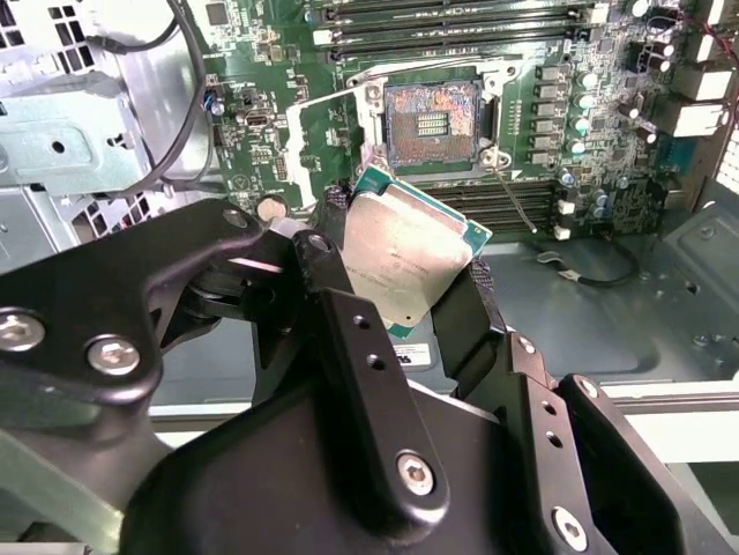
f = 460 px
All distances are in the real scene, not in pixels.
Length of the straight line joining the spot at pixel (x=112, y=370) and the spot at pixel (x=659, y=370)?
My estimate is 25.2 centimeters.
Is the separation between the spot at pixel (x=42, y=194) and the camera under 50 centimeters?
yes
Distance from camera to the spot at pixel (x=659, y=370): does it exceed 30 centimeters?
no
At what distance from the camera does the spot at pixel (x=560, y=289) appear?
Roughly 29.5 centimeters from the viewpoint.
